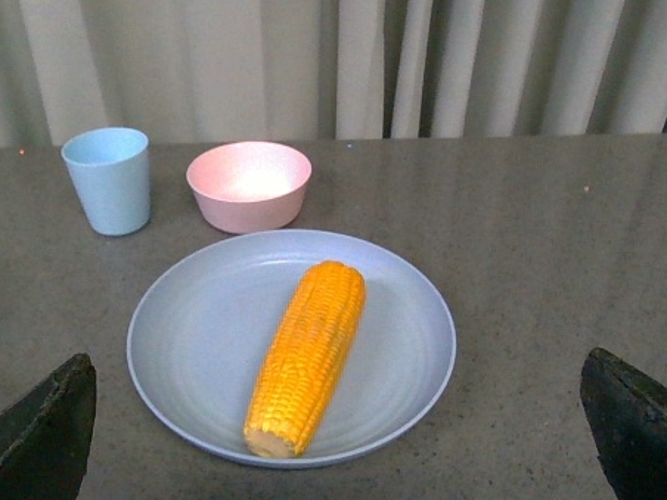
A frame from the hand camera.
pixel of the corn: column 306, row 354
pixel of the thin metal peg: Not in this picture
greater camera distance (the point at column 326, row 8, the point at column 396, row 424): The point at column 326, row 8
